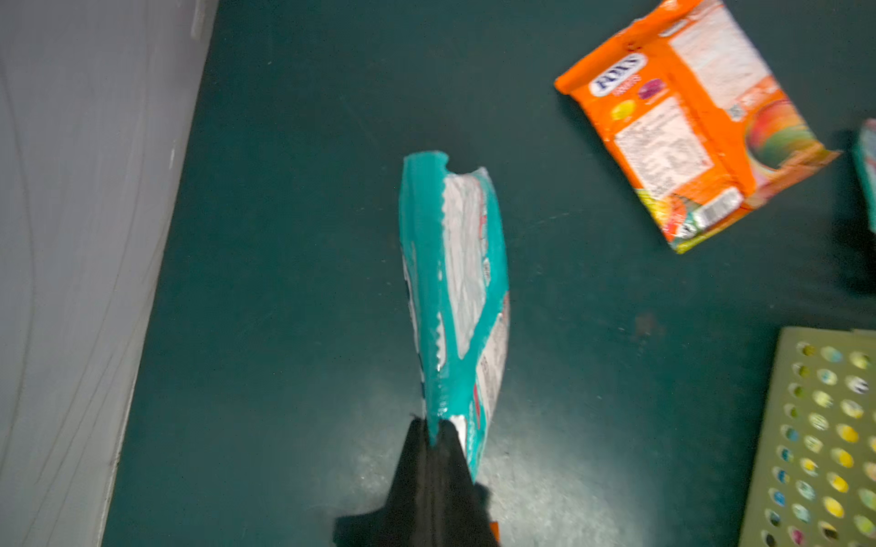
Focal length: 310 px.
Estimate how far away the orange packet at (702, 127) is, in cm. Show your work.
Real size ≈ 16.6 cm
Opposite edges: (629, 26), (759, 206)
Size in pixels = √((759 − 629)² + (206 − 26)²) = 222 px
Depth = focal length × real size ÷ size in pixels = 310 × 16.6 ÷ 222 = 23.2 cm
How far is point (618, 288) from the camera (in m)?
0.25
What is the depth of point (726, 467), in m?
0.24
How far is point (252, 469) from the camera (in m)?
0.26
